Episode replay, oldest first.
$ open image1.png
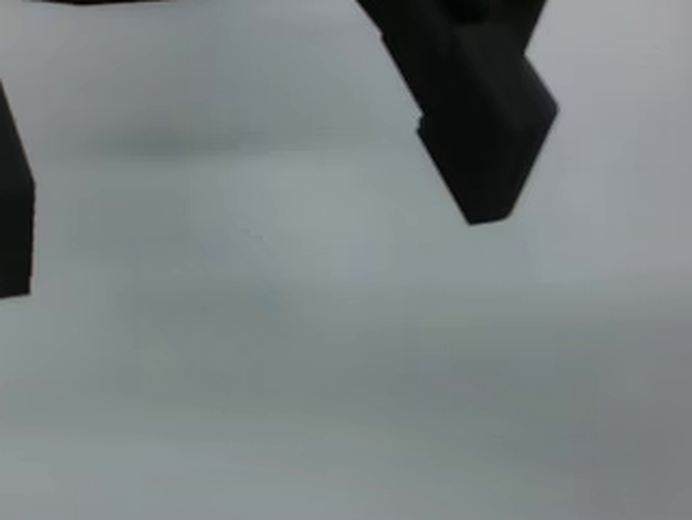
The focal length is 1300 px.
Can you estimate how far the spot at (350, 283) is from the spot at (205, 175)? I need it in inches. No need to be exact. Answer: It's about 2in.
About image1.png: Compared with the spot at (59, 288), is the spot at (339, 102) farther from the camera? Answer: Yes.
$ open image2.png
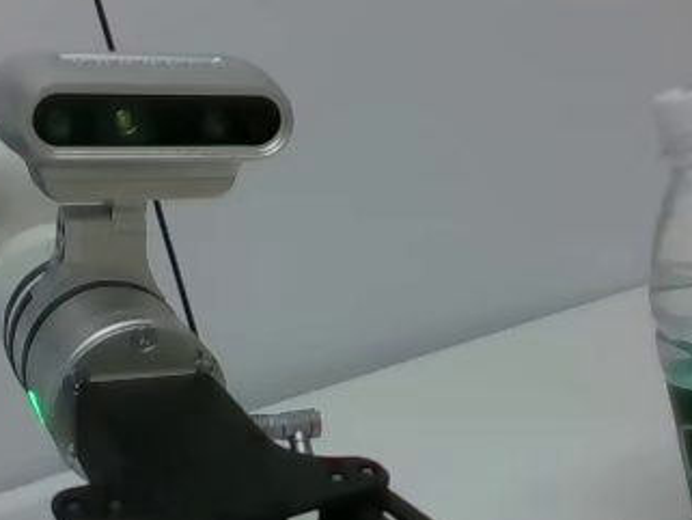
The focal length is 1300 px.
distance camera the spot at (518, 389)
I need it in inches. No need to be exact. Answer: 30in or so.
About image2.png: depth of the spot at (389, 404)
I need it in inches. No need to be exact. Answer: That's 32in.
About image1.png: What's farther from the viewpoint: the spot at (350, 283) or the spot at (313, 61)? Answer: The spot at (313, 61) is more distant.
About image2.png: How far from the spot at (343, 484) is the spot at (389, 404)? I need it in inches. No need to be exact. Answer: Somewhere around 18in.
